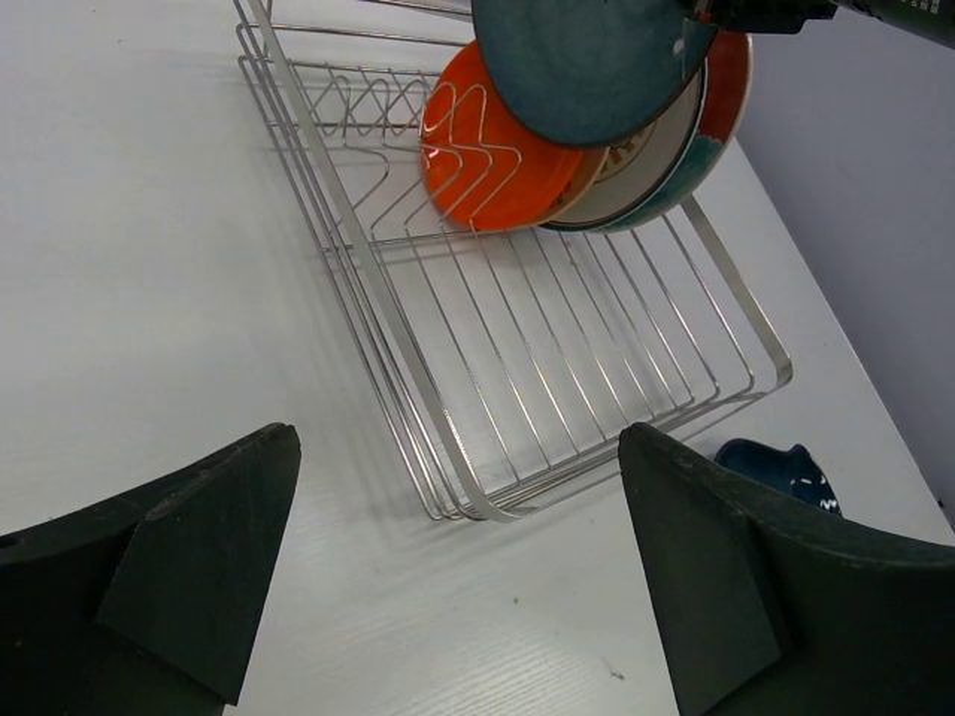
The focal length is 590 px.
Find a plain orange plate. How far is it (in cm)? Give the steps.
Position in the image: (496, 175)
Opposite edges: (433, 199), (514, 119)
Apparent size = sqrt((514 - 433)**2 + (199 - 119)**2) = 114 px
Real size ~ 9.1 cm
Distance = focal length * real size / apparent size = 590 * 9.1 / 114 = 47.1 cm
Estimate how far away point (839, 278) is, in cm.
80.3
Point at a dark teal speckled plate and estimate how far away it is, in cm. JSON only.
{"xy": [585, 70], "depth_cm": 37.1}
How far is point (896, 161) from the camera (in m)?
0.731
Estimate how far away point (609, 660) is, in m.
0.394
